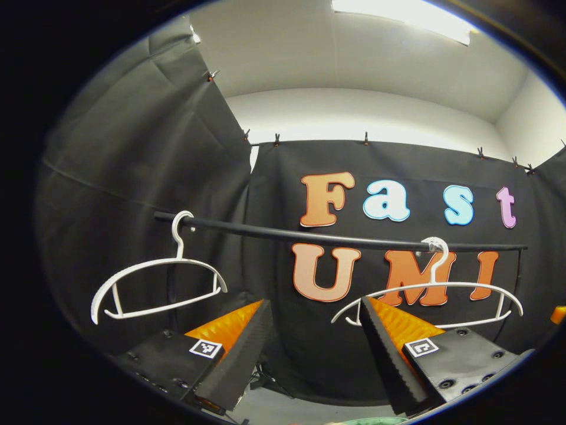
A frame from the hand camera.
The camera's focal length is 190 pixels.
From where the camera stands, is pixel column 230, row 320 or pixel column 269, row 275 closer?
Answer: Pixel column 230, row 320.
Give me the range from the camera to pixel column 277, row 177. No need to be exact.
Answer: 46 inches.
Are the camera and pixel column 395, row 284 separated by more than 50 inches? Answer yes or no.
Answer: No.
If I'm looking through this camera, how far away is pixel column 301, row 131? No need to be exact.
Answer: 56 inches.
